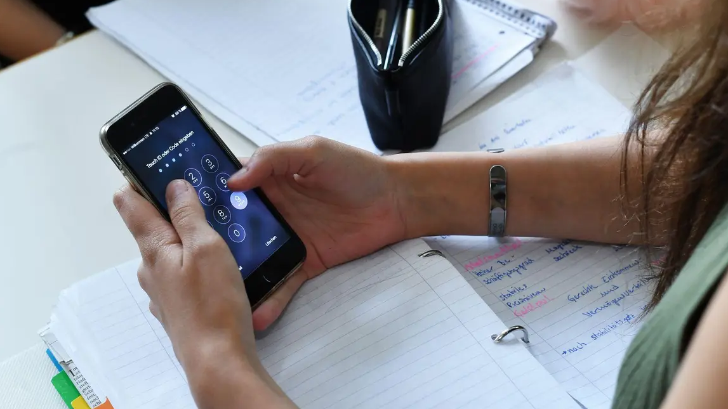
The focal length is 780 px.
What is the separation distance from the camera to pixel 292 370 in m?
0.59

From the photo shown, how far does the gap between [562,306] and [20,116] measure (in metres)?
0.58

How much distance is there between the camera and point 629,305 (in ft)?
2.09

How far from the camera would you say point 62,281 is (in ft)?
2.25

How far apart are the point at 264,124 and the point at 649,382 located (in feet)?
1.61

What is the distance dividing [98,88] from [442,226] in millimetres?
417

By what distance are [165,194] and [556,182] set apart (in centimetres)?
33

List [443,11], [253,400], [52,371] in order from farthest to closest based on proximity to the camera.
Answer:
1. [443,11]
2. [52,371]
3. [253,400]

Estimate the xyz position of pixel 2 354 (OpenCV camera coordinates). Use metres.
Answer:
(-0.30, 0.12, 0.64)

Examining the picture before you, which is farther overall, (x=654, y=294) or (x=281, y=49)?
(x=281, y=49)

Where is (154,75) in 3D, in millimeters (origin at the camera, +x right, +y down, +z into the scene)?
(-232, -143, 863)

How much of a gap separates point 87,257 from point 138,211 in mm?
127

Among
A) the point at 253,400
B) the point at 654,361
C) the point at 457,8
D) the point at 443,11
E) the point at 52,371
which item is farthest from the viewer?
the point at 457,8

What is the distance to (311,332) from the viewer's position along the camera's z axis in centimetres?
61

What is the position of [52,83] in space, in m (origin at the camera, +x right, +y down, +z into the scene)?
(-0.34, -0.13, 0.85)

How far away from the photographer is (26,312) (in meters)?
0.67

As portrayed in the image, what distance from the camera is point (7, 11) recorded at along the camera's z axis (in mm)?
1057

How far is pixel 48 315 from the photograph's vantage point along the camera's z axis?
2.17 ft

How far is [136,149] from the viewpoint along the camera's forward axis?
0.61m

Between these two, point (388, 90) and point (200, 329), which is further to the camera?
point (388, 90)

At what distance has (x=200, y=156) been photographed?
2.11ft

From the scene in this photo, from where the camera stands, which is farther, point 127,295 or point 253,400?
point 127,295

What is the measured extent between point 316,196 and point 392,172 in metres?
0.07
